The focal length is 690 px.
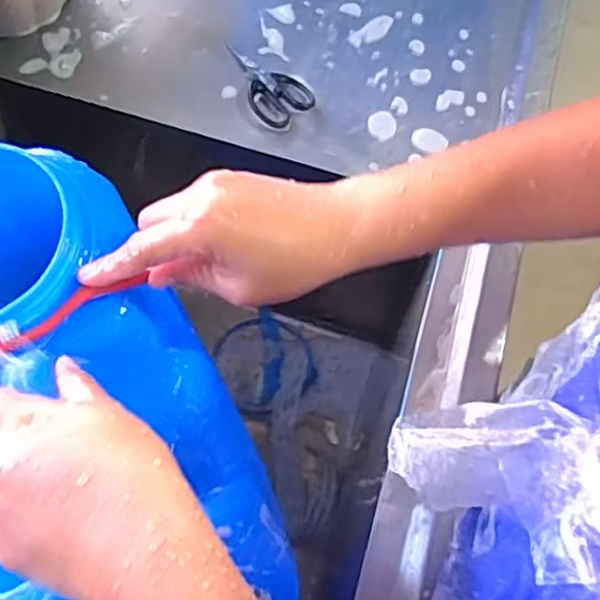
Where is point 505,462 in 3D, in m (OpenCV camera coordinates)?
(0.074, 0.059, 0.269)

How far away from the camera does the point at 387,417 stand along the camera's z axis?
86.9 cm

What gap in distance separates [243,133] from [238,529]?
34.0 cm

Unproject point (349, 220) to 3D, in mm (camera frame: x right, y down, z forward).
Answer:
(25, -44, 371)

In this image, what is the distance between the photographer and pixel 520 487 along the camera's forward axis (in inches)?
10.58

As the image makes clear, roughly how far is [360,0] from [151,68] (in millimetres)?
216

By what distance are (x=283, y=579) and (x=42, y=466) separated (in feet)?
0.493

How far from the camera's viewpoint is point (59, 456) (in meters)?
0.286

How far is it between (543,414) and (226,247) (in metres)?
0.165

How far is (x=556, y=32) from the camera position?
64.3cm

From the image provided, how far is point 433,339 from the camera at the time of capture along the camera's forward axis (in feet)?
1.754

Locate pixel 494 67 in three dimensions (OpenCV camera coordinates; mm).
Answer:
(171, -210, 621)

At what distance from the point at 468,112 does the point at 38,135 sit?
0.390 meters

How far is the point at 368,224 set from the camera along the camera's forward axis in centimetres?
37.0

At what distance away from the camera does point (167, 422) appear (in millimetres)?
391

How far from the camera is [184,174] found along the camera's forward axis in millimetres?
613

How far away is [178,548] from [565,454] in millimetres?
148

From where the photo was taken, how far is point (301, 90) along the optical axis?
597 millimetres
